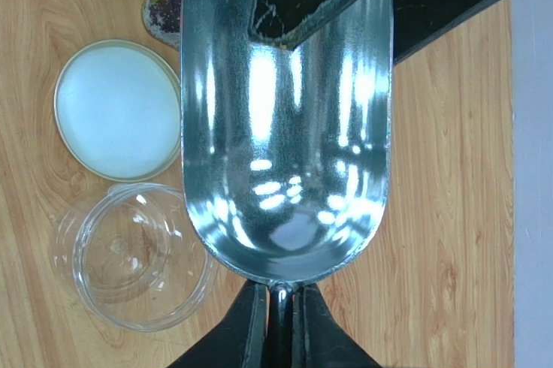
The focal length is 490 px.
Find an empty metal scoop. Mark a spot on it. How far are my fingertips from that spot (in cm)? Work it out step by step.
Where the fingertips would meet: pixel (275, 291), depth: about 14.9 cm
Empty metal scoop: pixel (288, 136), depth: about 12.1 cm
Forward = object depth - fingertip depth = 12.1 - 14.9 = -2.8 cm
Right of the fingertips: about 0.3 cm
Down from the fingertips: about -4.2 cm
Straight-line distance = sqrt(forward^2 + right^2 + down^2) = sqrt((-2.8)^2 + 0.3^2 + (-4.2)^2) = 5.1 cm
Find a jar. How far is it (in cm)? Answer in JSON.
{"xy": [130, 260], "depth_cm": 32.3}
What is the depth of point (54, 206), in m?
0.289
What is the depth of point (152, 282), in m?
0.334
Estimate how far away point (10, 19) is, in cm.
26.2
